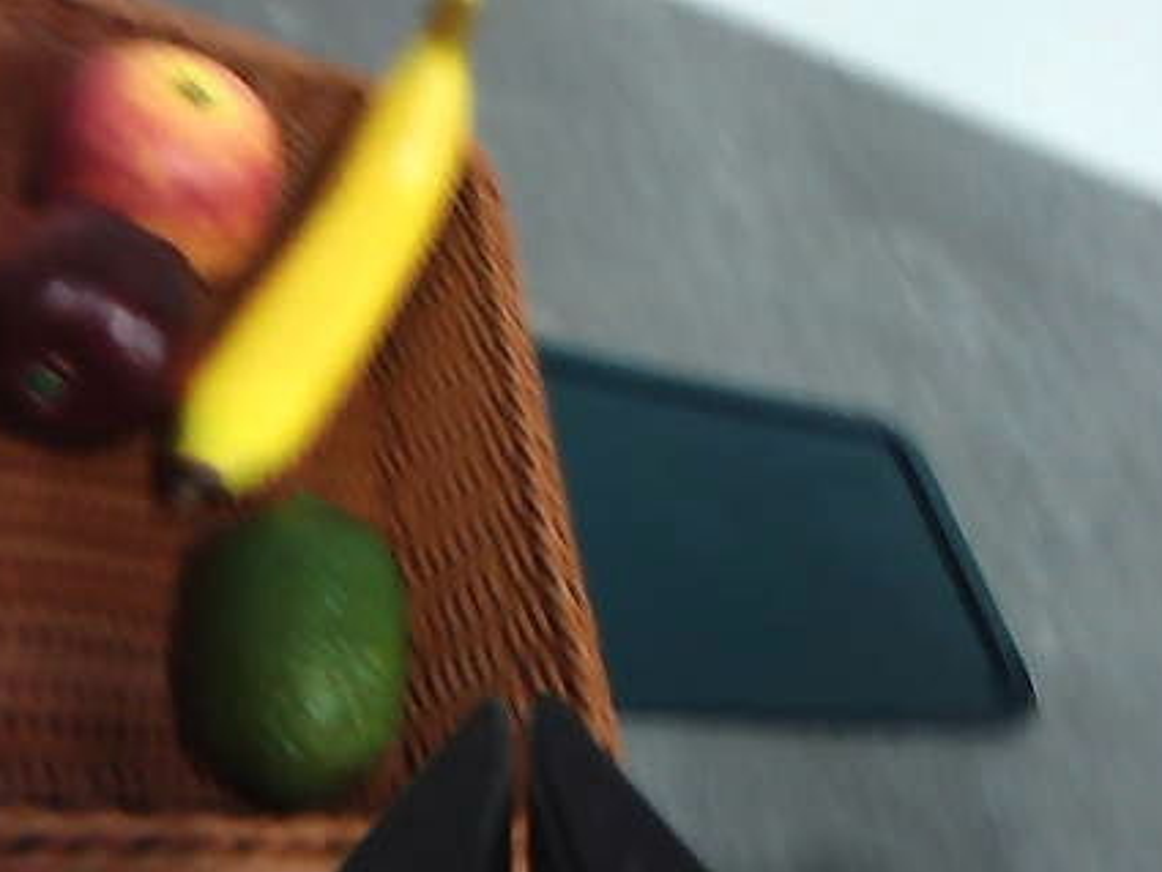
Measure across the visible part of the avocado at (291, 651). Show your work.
Physical span ≈ 6.0 cm
Edges: (170, 651), (408, 651)
Span in pixels = 408 - 170 = 238 px
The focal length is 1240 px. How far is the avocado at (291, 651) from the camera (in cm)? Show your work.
Distance from the camera = focal length * physical span / span in pixels = 1240 * 6.0 / 238 = 31.3 cm
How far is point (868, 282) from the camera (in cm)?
68.4
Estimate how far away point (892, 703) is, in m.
0.48
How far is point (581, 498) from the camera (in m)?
0.46
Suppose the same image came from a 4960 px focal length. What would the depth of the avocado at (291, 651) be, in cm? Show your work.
Distance from the camera = focal length * physical span / span in pixels = 4960 * 6.0 / 238 = 125.0 cm
